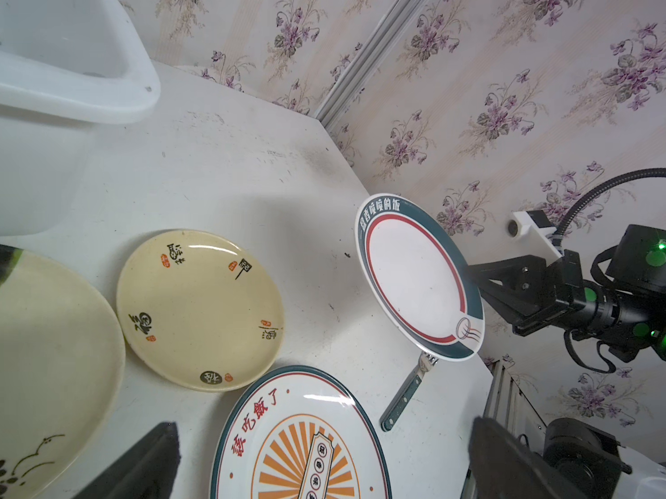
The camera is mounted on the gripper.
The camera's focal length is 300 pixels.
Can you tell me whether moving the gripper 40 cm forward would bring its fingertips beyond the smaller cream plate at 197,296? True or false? true
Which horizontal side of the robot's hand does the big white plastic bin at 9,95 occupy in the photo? left
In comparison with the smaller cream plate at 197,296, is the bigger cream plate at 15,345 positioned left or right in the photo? left
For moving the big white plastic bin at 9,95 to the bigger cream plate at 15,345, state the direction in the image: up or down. down
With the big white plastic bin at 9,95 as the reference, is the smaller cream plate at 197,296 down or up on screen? down
